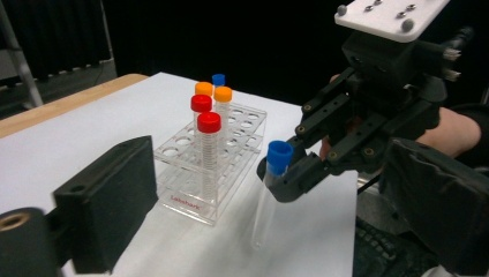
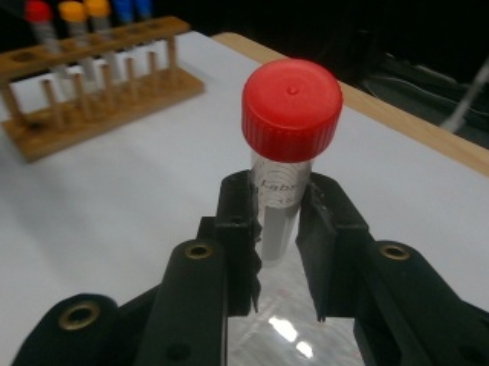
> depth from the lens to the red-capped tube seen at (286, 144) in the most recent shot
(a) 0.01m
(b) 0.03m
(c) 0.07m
(c) 0.07m
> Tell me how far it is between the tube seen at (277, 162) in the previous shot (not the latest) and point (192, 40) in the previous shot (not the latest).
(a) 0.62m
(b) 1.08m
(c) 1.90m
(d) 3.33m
(b) 1.08m
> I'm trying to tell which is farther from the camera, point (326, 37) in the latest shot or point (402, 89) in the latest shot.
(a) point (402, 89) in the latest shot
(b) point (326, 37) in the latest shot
(a) point (402, 89) in the latest shot
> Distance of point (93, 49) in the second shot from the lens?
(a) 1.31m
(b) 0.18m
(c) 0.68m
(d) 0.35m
(d) 0.35m
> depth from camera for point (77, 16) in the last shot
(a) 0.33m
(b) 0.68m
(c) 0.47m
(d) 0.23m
(a) 0.33m
